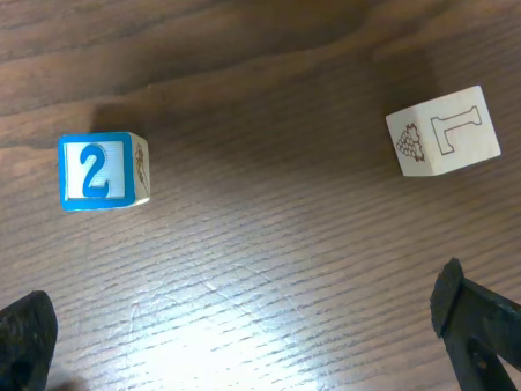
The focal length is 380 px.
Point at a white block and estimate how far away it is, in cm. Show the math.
Position in the image: (441, 130)
Edge pixels: (432, 101), (454, 169)
Apparent size = sqrt((454 - 432)^2 + (169 - 101)^2) = 71 px
Actual size ≈ 2.9 cm
Distance from the camera = focal length * actual size / apparent size = 380 * 2.9 / 71 = 15.5 cm
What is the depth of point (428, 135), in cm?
15.3
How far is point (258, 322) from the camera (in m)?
0.180
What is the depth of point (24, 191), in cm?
17.8
